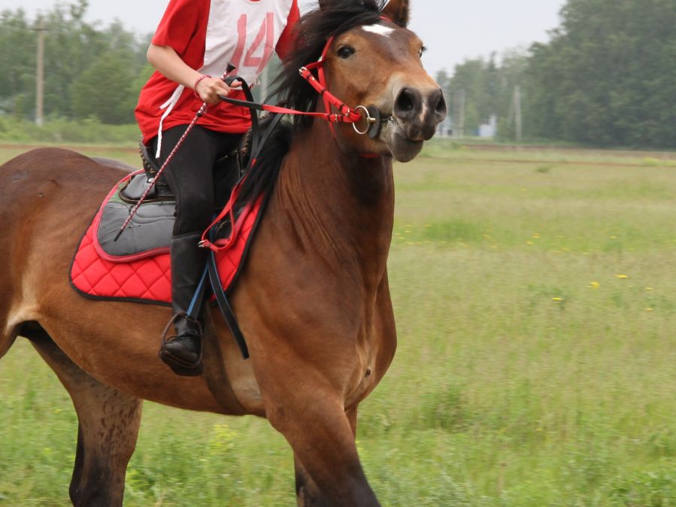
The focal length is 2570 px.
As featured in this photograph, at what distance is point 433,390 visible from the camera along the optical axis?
1856 centimetres

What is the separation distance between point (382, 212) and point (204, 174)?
0.93m

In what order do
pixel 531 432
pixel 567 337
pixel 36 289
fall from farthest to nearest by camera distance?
pixel 567 337
pixel 531 432
pixel 36 289

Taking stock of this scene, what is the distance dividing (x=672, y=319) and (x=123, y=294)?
16.4m

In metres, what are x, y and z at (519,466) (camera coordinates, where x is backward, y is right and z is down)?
(-15.27, 1.08, 1.26)

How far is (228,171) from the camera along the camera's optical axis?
10342mm

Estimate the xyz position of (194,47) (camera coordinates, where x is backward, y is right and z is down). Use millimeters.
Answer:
(-10047, -559, -804)

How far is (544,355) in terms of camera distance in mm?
21995

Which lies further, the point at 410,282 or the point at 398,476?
the point at 410,282

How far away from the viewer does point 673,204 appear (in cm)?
6109

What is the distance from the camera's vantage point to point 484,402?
59.7ft

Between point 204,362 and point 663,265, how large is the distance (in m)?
25.8

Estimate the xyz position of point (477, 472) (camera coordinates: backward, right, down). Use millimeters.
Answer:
(-15074, 820, 1286)

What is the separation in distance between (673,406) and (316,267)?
9.25 meters

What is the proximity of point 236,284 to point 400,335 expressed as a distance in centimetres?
1413

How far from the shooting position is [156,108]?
34.3 ft

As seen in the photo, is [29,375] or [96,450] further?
[29,375]

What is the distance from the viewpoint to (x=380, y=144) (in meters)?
8.86

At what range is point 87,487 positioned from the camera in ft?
36.0

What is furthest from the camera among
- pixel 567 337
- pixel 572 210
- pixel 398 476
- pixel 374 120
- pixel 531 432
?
pixel 572 210

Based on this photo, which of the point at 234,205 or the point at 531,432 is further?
the point at 531,432

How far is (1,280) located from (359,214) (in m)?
2.26

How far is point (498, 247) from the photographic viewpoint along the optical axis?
39.0 meters
